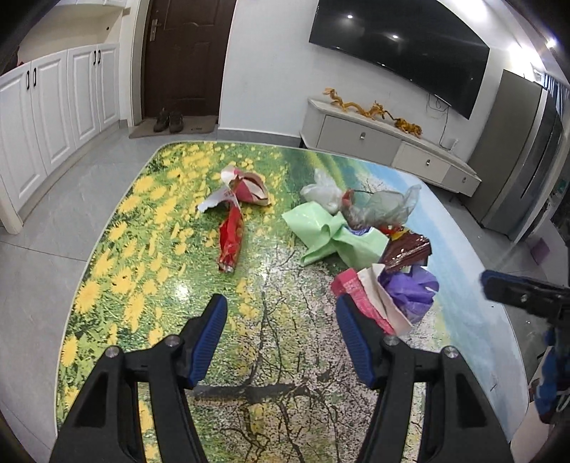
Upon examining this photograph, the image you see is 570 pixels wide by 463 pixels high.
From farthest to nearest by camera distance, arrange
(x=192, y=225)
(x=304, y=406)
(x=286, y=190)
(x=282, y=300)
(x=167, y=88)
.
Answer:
(x=167, y=88) > (x=286, y=190) > (x=192, y=225) > (x=282, y=300) > (x=304, y=406)

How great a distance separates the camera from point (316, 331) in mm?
164

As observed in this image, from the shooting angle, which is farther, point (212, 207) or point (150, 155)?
point (150, 155)

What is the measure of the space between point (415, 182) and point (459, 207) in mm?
1942

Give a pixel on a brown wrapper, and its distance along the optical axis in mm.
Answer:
(407, 253), 159 mm

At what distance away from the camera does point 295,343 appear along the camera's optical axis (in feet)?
0.51

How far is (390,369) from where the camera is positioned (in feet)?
0.20

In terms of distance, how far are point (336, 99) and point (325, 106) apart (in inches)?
4.44

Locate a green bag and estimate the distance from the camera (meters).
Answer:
[335,238], 0.199 meters

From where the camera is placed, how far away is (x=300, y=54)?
1043 mm

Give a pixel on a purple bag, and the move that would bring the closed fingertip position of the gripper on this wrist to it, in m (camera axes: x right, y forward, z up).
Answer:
(413, 290), offset (0.101, 0.012, -0.004)

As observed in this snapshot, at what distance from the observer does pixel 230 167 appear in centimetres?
25.8

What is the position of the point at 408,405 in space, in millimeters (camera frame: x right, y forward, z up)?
(37, 42, -49)

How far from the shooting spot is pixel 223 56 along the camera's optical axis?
1.38 metres

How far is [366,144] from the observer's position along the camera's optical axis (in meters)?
1.26

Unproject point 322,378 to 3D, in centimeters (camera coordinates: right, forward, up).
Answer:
(3.0, 13.7, -10.3)

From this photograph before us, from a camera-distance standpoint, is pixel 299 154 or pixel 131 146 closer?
pixel 299 154

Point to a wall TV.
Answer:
(403,46)

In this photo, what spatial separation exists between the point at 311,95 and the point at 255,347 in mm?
1574

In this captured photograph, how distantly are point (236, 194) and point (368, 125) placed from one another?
128.1 cm

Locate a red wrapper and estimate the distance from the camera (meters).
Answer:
(231,235), 0.179 meters

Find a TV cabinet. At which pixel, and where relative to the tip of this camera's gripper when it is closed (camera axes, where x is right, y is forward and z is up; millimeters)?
(384, 142), offset (685, 1118, 684)

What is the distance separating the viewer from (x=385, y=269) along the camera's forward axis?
15.6 cm
